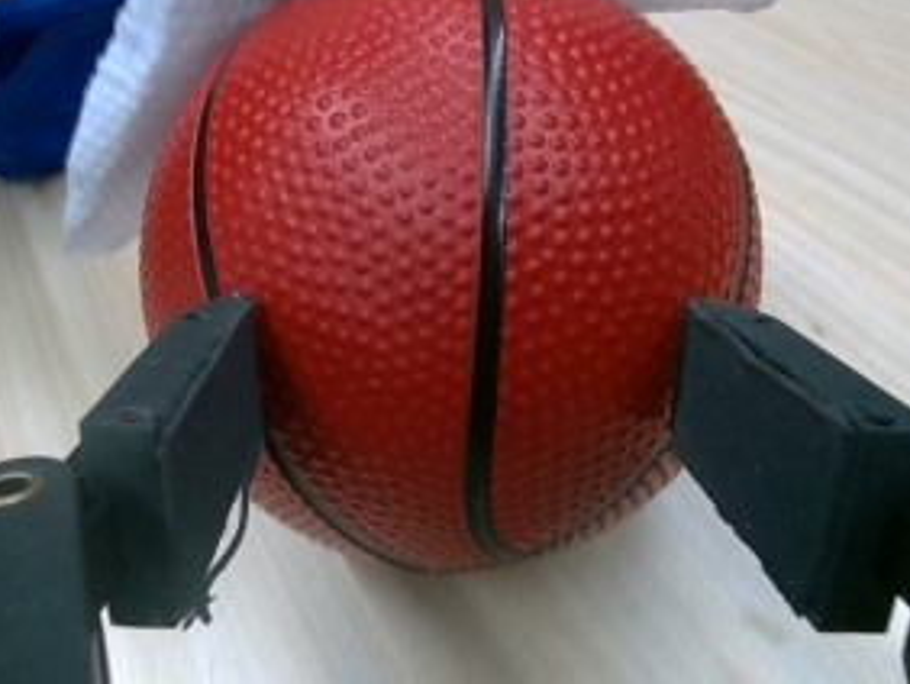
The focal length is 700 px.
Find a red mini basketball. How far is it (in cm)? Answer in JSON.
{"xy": [450, 175], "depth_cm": 8.7}
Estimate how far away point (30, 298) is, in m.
0.249
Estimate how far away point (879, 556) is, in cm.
6.5
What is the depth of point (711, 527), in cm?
17.3
